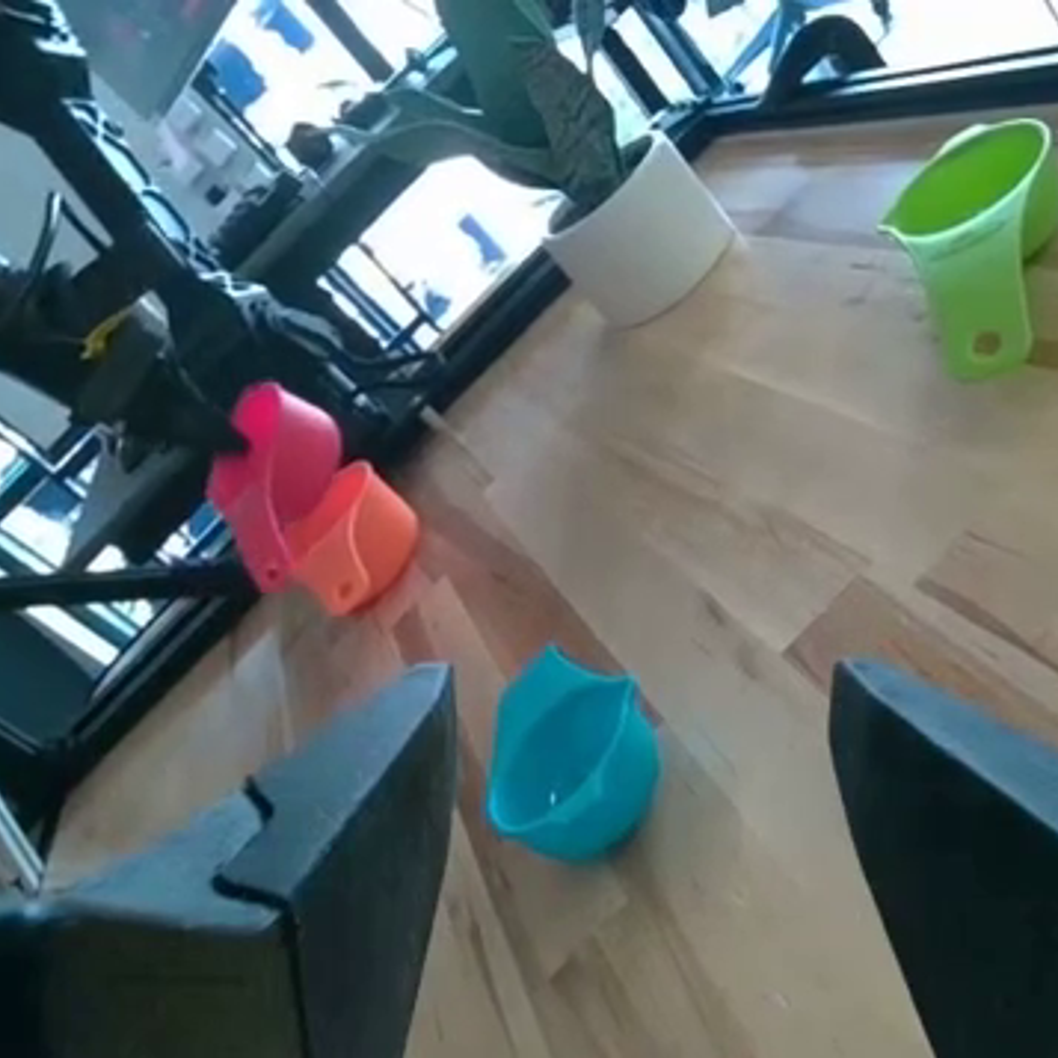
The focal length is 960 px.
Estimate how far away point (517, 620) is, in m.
0.46
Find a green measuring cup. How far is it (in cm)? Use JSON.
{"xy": [1009, 205], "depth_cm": 34.0}
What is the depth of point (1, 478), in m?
3.46
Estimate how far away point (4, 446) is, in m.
3.44
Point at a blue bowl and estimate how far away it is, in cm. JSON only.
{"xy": [576, 739], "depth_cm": 33.5}
